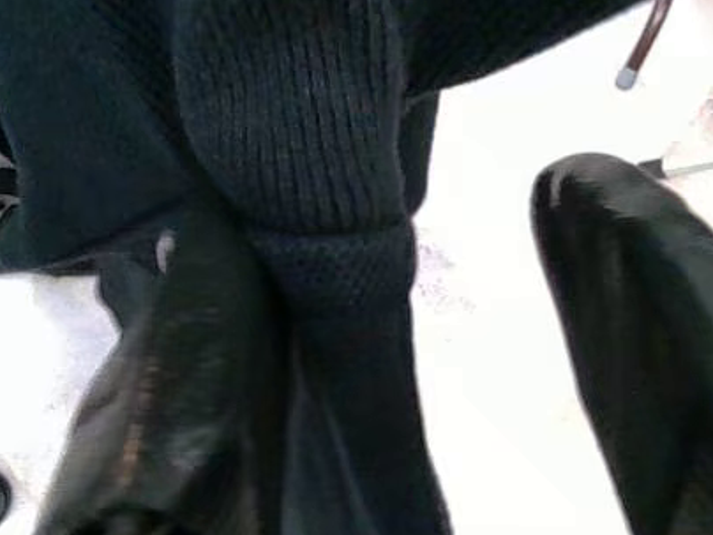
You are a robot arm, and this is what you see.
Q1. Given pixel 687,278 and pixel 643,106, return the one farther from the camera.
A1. Pixel 643,106.

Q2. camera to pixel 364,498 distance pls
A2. About 9.4 centimeters.

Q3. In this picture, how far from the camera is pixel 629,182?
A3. About 8.2 centimeters.

